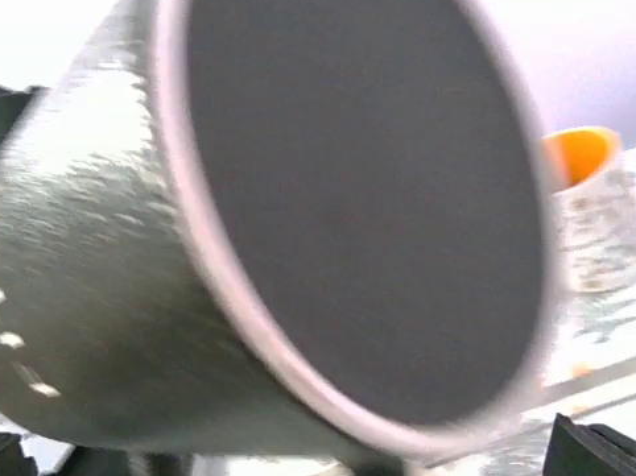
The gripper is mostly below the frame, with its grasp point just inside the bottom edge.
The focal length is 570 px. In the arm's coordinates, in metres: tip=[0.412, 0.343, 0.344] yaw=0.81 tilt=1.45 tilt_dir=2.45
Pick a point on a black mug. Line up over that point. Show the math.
Black mug: pixel (251, 276)
Going straight down, the gripper lands at: (301, 462)
Offset right in the image ≈ 0.021 m (measured parallel to the ground, though from here the point appears left of the landing spot)
Offset up in the image ≈ -0.015 m (measured parallel to the ground, though from here the point appears above the landing spot)
Image right, in the arm's axes = (cos(yaw), sin(yaw)) = (cos(0.81), sin(0.81)) = (0.689, 0.724)
Image up, in the arm's axes = (-sin(yaw), cos(yaw)) = (-0.724, 0.689)
Move = offset right × image right + offset up × image up = 0.021 × (0.689, 0.724) + (-0.015) × (-0.724, 0.689) = (0.025, 0.005) m
New position = tip + move = (0.412, 0.343) + (0.025, 0.005) = (0.437, 0.348) m
Distance to move = √(0.025² + 0.005²) = 0.025 m
Already lined up (within 0.02 m)? 0.025 ≥ 0.02, so no
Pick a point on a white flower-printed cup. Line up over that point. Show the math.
White flower-printed cup: pixel (603, 236)
Going straight down, the gripper lands at: (301, 462)
Offset right in the image ≈ 0.125 m
Offset up in the image ≈ 0.329 m
Image right, in the arm's axes = (cos(yaw), sin(yaw)) = (cos(0.81), sin(0.81)) = (0.689, 0.724)
Image up, in the arm's axes = (-sin(yaw), cos(yaw)) = (-0.724, 0.689)
Move = offset right × image right + offset up × image up = 0.125 × (0.689, 0.724) + 0.329 × (-0.724, 0.689) = (-0.152, 0.317) m
New position = tip + move = (0.412, 0.343) + (-0.152, 0.317) = (0.260, 0.660) m
Distance to move = √((-0.152)² + 0.317²) = 0.352 m
Already lined up (within 0.02 m)? 0.352 ≥ 0.02, so no
